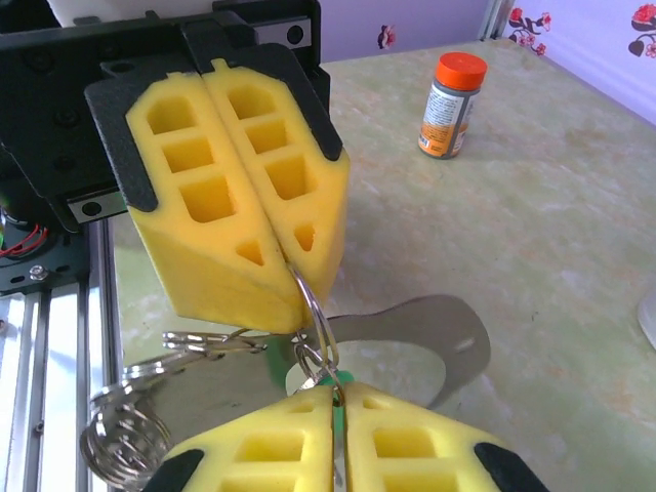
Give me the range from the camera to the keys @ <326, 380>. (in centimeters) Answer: 9.4
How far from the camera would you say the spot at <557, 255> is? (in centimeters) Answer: 39.4
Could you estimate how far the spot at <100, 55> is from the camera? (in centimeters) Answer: 10.1
